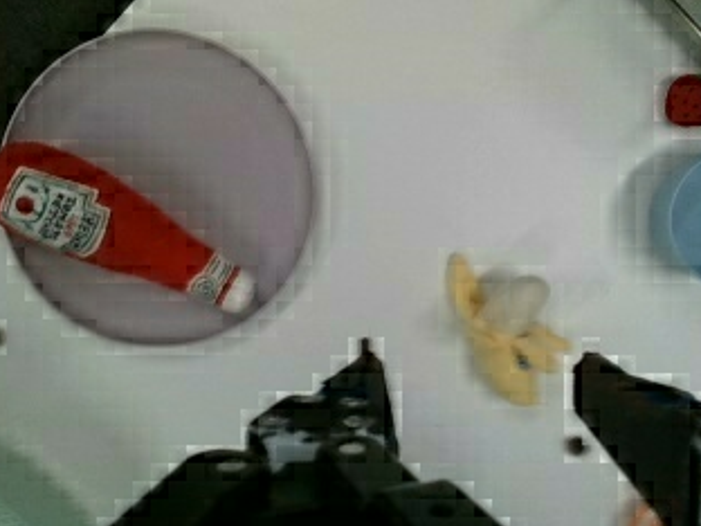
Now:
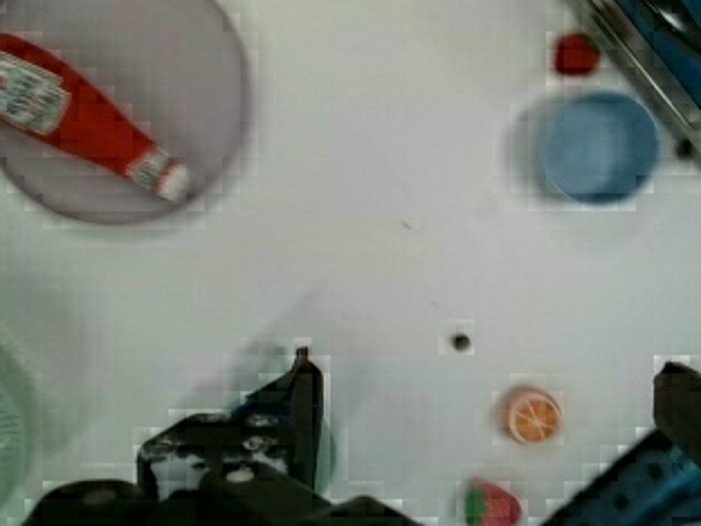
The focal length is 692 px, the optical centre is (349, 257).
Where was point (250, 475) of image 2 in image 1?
on the gripper
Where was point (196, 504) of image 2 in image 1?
on the gripper
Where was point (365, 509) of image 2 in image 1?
on the gripper
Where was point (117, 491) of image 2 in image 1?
on the gripper
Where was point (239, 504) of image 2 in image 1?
on the gripper
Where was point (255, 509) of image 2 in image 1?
on the gripper
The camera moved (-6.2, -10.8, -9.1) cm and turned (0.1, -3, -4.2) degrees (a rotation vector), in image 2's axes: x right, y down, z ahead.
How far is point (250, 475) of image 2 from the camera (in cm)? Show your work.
Match in image 1: it moves with the camera, so can't triangulate
Depth by eye ≈ 10.1 cm
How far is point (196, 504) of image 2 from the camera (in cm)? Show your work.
Match in image 1: it moves with the camera, so can't triangulate
Depth by eye ≈ 10.2 cm
